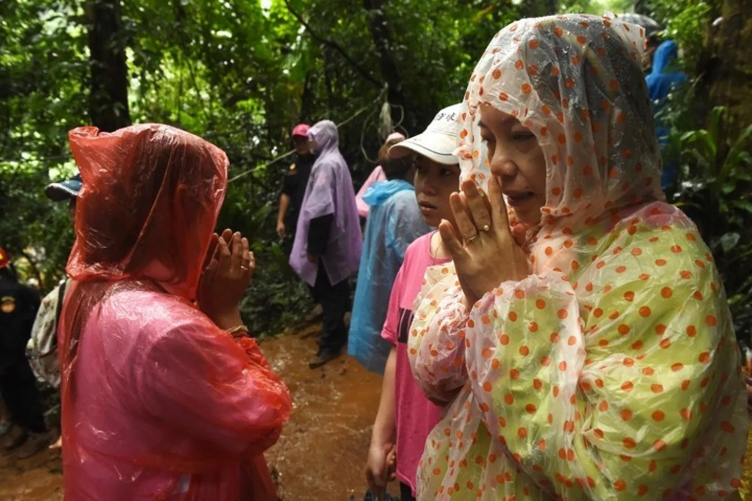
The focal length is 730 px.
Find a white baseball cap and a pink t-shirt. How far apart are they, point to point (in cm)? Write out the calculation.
White baseball cap: at (437, 137), depth ≈ 167.3 cm
Pink t-shirt: at (404, 384), depth ≈ 154.4 cm
Gap across the image ≈ 54.7 cm
Depth gap = 167.3 - 154.4 = 12.9 cm
Total distance = √(gap across the image² + depth gap²) = √(54.7² + 12.9²) = 56.2 cm
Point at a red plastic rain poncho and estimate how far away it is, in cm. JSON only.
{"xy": [155, 335], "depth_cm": 121.7}
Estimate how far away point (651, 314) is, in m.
0.970
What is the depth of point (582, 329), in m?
1.012
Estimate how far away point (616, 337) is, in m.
0.979
